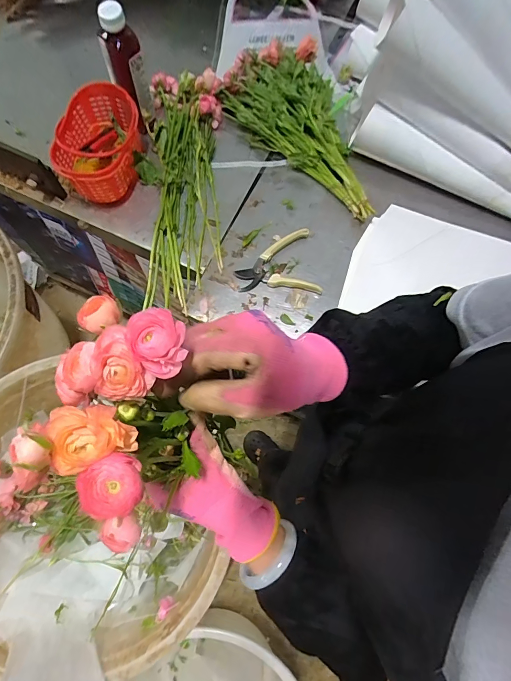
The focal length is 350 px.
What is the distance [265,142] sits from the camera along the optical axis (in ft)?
2.79

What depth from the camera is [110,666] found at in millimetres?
655

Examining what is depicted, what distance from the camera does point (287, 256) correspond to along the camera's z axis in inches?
29.09

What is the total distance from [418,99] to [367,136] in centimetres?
9.6

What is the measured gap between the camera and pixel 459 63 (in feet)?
2.61

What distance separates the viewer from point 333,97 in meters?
0.91

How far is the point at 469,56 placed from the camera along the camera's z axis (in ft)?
2.62

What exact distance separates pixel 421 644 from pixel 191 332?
239 millimetres

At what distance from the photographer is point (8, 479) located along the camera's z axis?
2.985ft

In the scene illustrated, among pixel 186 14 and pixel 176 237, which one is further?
pixel 186 14

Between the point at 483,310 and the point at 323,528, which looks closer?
the point at 483,310

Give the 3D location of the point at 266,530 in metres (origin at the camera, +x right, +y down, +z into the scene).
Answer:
(0.009, 0.167, 0.289)

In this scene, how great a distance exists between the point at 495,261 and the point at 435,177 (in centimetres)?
21.1

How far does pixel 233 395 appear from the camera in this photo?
0.23 m

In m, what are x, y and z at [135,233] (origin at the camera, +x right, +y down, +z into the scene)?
(-0.254, -0.213, 0.763)

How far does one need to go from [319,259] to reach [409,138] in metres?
0.29

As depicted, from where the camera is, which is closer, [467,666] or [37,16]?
[467,666]

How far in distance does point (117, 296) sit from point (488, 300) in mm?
1170

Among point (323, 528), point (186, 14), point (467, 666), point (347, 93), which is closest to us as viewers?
point (467, 666)

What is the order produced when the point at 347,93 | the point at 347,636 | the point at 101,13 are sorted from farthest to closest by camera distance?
the point at 347,93, the point at 101,13, the point at 347,636

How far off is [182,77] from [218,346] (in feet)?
2.78

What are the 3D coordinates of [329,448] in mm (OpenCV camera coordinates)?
(99, 152, 475)

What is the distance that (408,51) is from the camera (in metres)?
0.72
